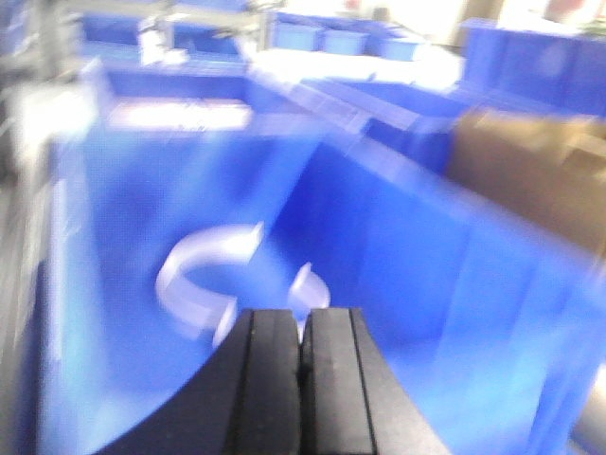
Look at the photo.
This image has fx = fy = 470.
From this vantage point, how far off is the brown cardboard box near (530, 181) (mm)? Roughly is fine. Tell me briefly. -> Somewhere near 593 mm.
From this vantage point, how far off is the larger arched pvc pipe near (174, 277) (mm)? Roughly is fine. Tell me briefly. -> Somewhere near 545 mm.
From this vantage point, how far off is the point at (240, 164) (mm)? Roughly is fine. Tell me briefly. -> Somewhere near 595 mm.
From this vantage point, how far off is the open blue bin near (398, 257) (mm)? Roughly is fine. Tell me briefly. -> Somewhere near 511 mm.
From this vantage point, how far off is the point at (491, 156) (mm)? Roughly is fine. Tell me briefly. -> Somewhere near 661 mm.
